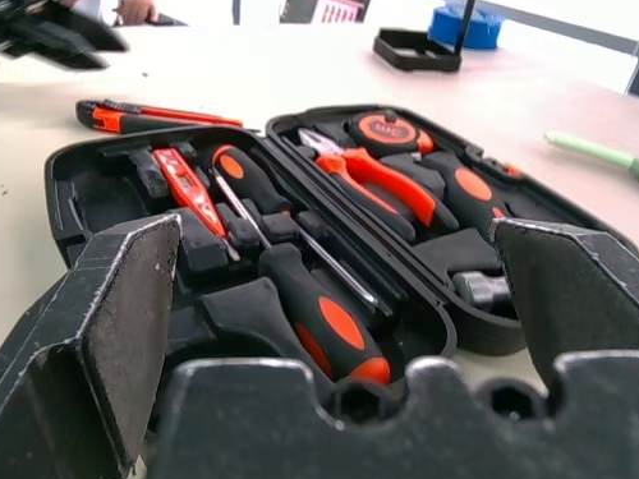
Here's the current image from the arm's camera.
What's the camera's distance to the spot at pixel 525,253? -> 9.1 centimetres, roughly.
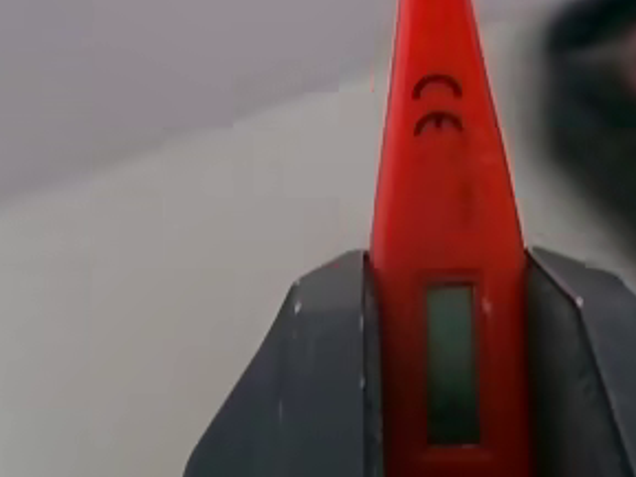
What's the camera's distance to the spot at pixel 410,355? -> 8.3 centimetres, roughly.
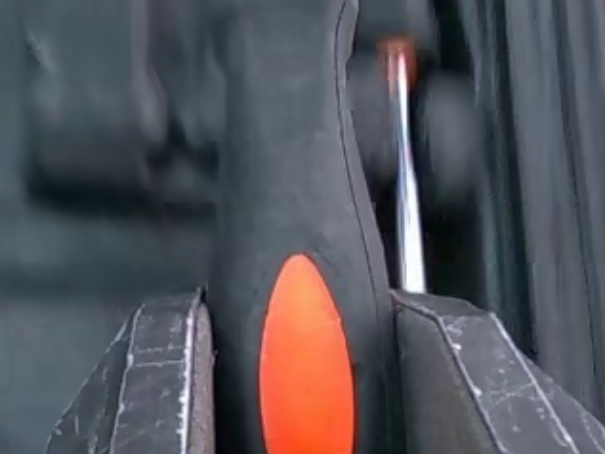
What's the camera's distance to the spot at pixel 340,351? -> 8.0 centimetres, roughly.
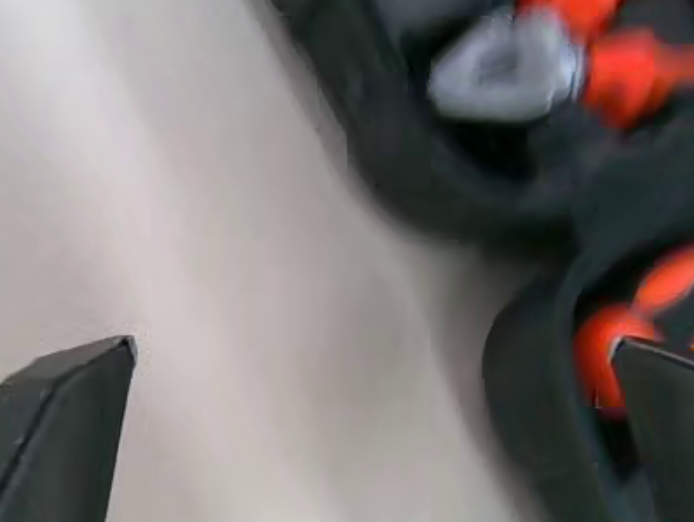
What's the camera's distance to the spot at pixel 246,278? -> 12.8 centimetres, roughly.
